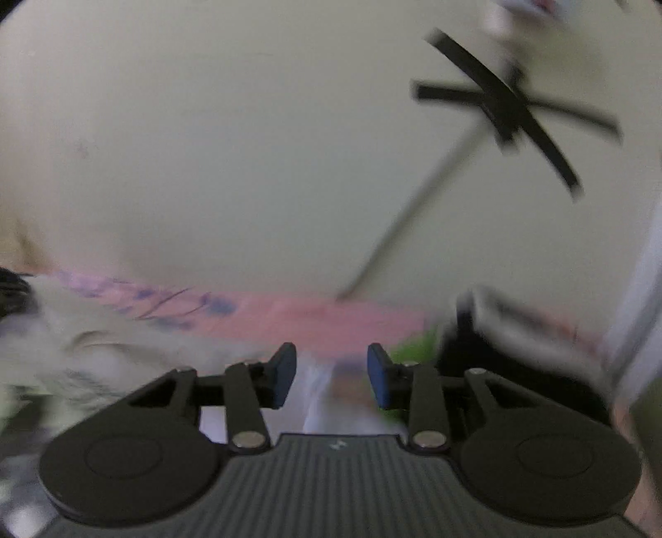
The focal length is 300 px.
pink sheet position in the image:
331,318
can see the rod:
Yes.
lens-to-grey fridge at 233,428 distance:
Not in frame.
